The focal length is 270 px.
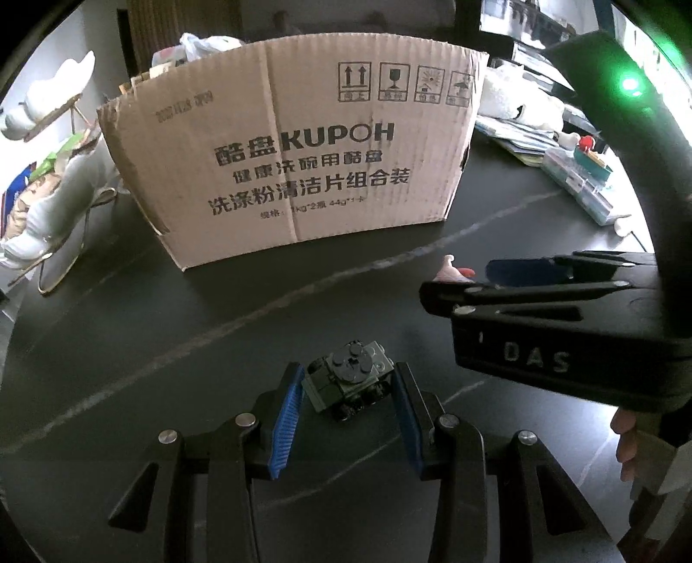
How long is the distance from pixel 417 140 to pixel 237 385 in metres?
0.187

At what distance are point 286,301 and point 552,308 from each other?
15.2cm

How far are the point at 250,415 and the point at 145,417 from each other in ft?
0.412

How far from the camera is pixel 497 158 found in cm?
30.0

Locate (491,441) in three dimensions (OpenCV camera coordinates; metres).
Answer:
(0.045, 0.044, 0.066)

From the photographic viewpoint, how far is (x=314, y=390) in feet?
0.360

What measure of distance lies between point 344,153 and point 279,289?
10.0 cm

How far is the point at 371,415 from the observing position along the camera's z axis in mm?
136

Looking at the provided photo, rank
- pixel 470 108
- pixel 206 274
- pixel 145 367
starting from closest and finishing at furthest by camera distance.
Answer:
pixel 470 108, pixel 145 367, pixel 206 274

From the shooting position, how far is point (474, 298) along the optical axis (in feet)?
0.327

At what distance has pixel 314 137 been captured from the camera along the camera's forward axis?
128 mm

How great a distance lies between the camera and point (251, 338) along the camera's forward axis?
0.531ft

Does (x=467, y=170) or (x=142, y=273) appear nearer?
(x=142, y=273)

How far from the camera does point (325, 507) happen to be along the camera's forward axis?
0.355 feet

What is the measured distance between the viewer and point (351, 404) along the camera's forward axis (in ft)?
0.353

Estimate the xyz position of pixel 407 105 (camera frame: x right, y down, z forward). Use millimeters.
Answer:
(34, -111, 119)

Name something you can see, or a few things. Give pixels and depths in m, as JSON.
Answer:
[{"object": "cardboard box", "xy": [294, 152], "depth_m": 0.134}, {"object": "small brick-built tank", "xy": [350, 381], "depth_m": 0.098}, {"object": "dark tabletop", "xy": [173, 312], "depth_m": 0.173}]
